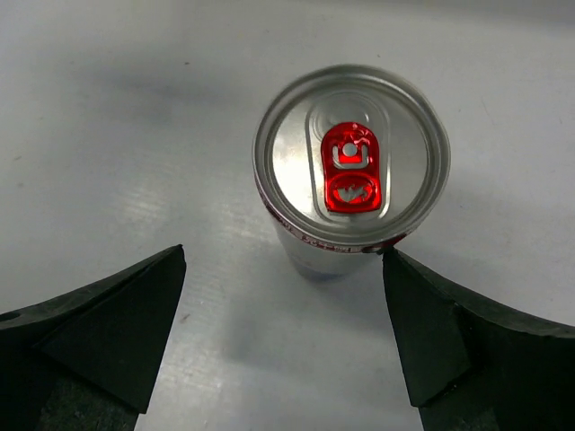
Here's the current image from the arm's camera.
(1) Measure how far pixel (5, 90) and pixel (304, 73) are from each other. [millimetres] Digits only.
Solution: 225
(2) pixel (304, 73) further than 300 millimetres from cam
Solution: No
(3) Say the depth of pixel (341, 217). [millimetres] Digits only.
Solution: 91
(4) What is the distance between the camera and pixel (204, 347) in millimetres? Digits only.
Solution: 210
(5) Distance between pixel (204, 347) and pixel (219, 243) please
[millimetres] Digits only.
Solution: 63
